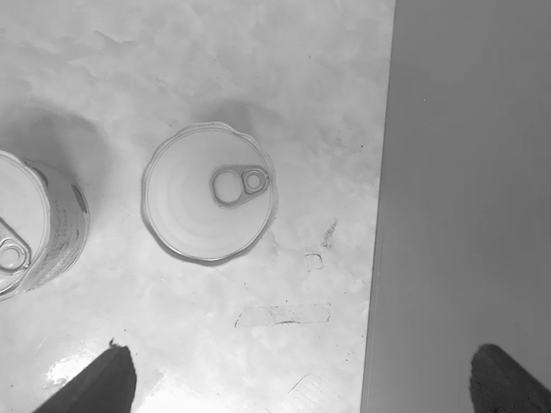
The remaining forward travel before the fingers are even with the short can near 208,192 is 110mm.
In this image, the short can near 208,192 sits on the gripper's left.
